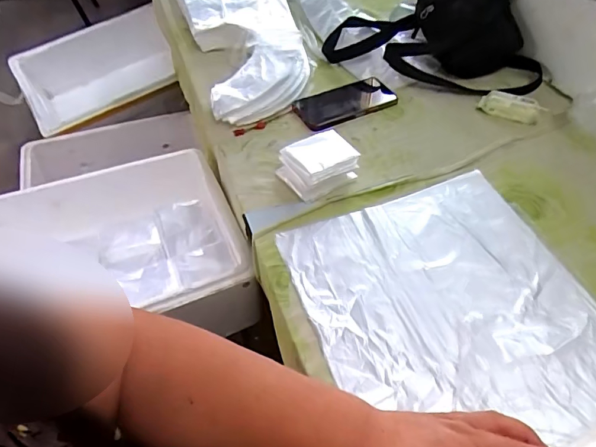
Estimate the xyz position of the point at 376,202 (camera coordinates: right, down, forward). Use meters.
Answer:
(0.106, -0.028, 0.570)

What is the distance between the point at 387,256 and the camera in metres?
0.51

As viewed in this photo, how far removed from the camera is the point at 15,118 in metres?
1.67

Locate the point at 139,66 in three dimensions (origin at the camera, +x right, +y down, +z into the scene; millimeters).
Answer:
(-567, -567, 1584)

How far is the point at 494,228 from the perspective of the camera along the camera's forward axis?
537 millimetres

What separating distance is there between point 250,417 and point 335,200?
314 millimetres

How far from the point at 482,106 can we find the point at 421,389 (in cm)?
47.3

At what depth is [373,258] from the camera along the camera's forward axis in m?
0.51

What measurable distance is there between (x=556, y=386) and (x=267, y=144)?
0.49 meters

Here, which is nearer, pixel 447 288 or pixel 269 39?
pixel 447 288

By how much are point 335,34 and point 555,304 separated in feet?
2.08

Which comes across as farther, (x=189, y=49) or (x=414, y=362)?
(x=189, y=49)

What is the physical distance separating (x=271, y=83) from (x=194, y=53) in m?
0.24

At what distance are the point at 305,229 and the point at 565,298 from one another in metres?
0.31

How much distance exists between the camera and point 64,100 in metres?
1.62

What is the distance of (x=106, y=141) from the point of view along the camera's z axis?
4.337ft

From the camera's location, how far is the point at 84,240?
717 millimetres

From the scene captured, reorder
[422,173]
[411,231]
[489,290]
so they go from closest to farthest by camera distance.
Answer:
[489,290]
[411,231]
[422,173]

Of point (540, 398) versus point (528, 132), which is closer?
point (540, 398)

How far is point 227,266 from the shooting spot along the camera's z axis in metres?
0.60

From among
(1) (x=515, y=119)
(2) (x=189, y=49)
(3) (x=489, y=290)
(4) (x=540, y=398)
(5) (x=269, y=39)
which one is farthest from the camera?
(2) (x=189, y=49)

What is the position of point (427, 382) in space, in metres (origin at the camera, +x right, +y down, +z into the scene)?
(0.126, 0.154, 0.412)

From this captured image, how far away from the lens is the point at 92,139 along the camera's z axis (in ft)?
4.37
